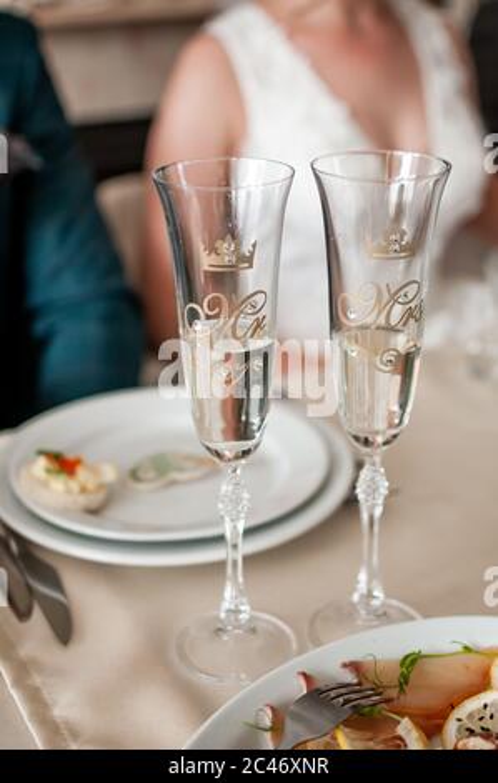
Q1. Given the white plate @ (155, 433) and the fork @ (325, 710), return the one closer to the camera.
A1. fork

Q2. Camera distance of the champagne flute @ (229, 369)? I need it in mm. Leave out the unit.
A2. 785

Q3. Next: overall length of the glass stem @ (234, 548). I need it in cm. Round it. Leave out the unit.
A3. 8

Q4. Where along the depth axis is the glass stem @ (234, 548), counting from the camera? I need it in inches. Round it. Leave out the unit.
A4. 33

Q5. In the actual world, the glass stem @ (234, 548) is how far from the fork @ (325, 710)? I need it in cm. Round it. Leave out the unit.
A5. 13

